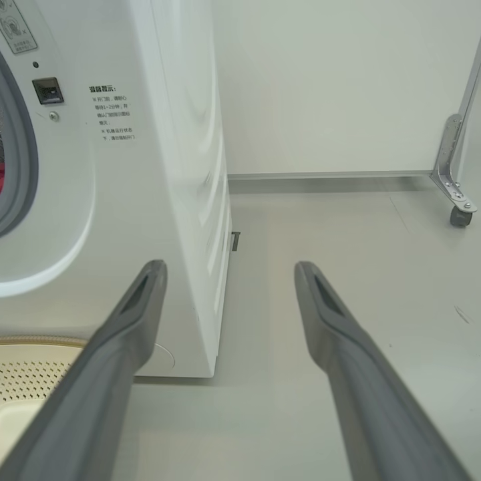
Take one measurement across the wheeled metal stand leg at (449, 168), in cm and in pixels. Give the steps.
Real span ≈ 26.1 cm
Endpoints: (444, 129), (458, 227)
Span in the image = √((458 − 444)² + (227 − 129)²) = 99 px
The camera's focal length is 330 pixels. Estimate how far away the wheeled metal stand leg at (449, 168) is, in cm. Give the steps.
Depth = focal length × real span / span in the image = 330 × 26.1 / 99 = 87.0 cm
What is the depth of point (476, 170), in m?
1.027
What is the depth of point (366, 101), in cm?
79.5
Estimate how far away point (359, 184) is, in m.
1.032
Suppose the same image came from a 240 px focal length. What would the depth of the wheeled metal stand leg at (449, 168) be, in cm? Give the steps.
Depth = focal length × real span / span in the image = 240 × 26.1 / 99 = 63.3 cm
